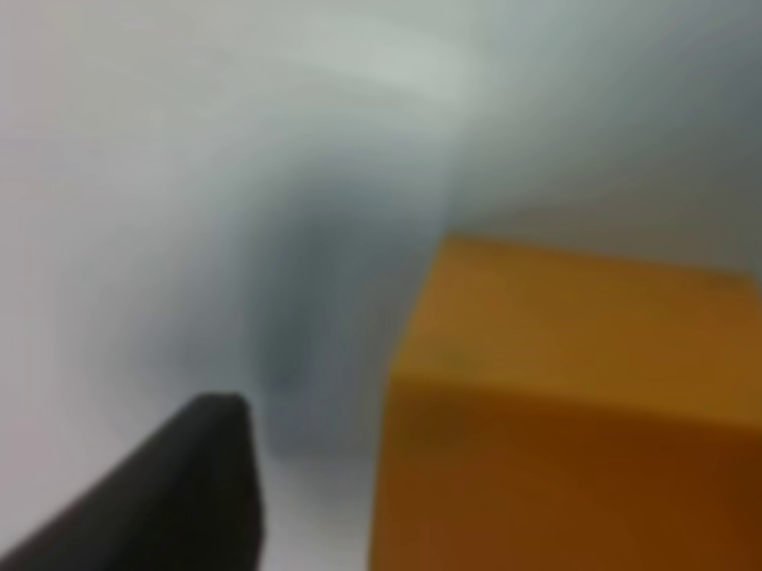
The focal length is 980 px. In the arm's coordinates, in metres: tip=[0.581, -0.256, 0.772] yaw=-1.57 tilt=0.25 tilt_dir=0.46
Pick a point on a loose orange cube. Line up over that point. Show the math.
Loose orange cube: at (598, 417)
Where the gripper would land: (517, 430)
Gap right in the picture: about 0.009 m
Gap up in the picture: about 0.013 m
Picture right, in the arm's axes = (cos(yaw), sin(yaw)) = (cos(-1.57), sin(-1.57)) = (0.001, -1.000)
Picture up, in the arm's axes = (-sin(yaw), cos(yaw)) = (1.000, 0.001)
Move = gap right * picture right + gap up * picture up = 0.009 * (0.001, -1.000) + 0.013 * (1.000, 0.001) = (0.013, -0.009) m
New position = tip + move = (0.581, -0.256) + (0.013, -0.009) = (0.594, -0.265) m
Length of the move = sqrt(0.013^2 + (-0.009)^2) = 0.016 m
Already lined up (within 0.02 m)? 0.016 < 0.02, so yes
